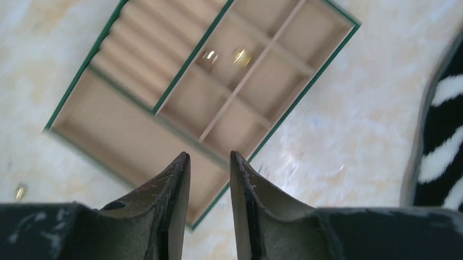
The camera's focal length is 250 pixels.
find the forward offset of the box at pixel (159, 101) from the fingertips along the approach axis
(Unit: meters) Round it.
Approx. 0.06 meters.
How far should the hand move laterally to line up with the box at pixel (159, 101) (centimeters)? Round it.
Estimate: 4 centimeters to the left.
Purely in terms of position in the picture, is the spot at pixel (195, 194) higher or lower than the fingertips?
In the picture, the spot at pixel (195, 194) appears lower than the fingertips.
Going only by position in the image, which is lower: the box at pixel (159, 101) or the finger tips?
In the image, the finger tips appear lower than the box at pixel (159, 101).
